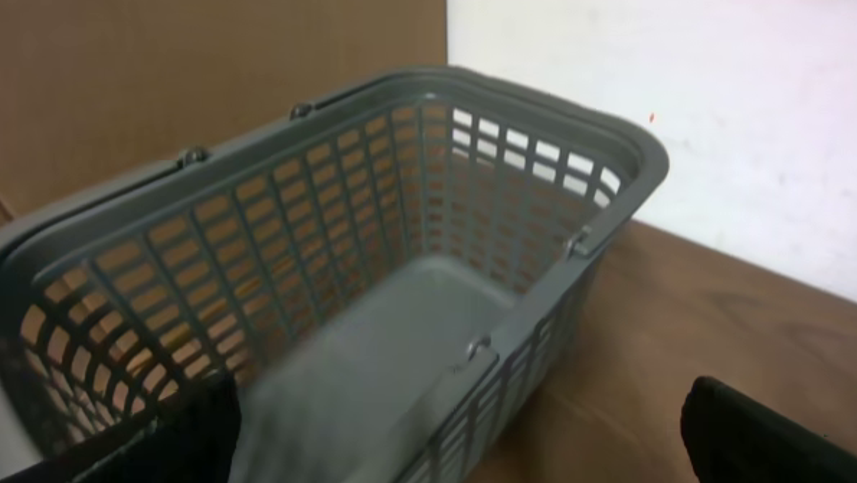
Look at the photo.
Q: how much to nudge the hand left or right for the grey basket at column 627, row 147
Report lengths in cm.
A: 13.7 centimeters right.
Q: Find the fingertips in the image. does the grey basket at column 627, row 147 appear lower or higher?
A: Higher.
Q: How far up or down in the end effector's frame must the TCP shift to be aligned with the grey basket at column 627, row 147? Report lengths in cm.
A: 3.1 centimeters down.
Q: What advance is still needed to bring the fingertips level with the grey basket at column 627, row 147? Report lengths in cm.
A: 30.3 centimeters.
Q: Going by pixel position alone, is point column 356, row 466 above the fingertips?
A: No.
